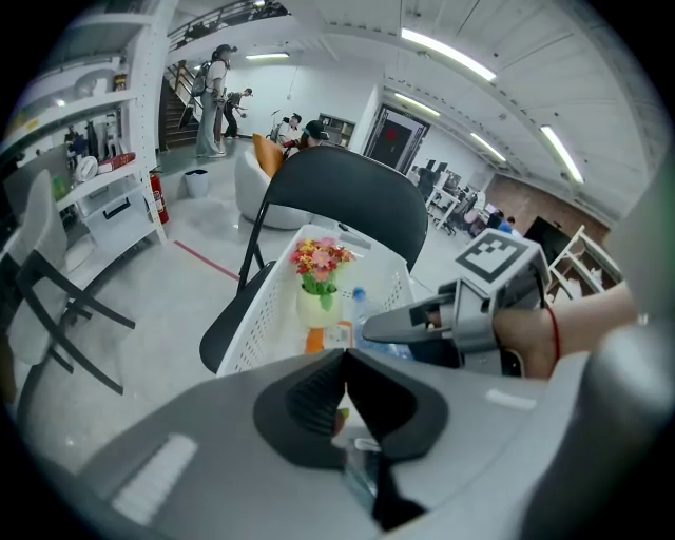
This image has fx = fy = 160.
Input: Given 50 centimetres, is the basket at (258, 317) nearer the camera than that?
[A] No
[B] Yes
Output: B
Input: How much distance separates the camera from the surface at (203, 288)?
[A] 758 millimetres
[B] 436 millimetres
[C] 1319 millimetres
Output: A
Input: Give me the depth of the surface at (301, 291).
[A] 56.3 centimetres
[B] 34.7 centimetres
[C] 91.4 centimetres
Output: B
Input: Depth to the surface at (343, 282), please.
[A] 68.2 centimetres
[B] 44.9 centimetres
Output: B
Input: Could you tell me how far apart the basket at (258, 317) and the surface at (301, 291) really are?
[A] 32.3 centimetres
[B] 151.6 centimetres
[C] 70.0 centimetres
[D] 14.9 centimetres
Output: D
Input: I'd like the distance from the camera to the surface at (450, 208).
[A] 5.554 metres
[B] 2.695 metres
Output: B
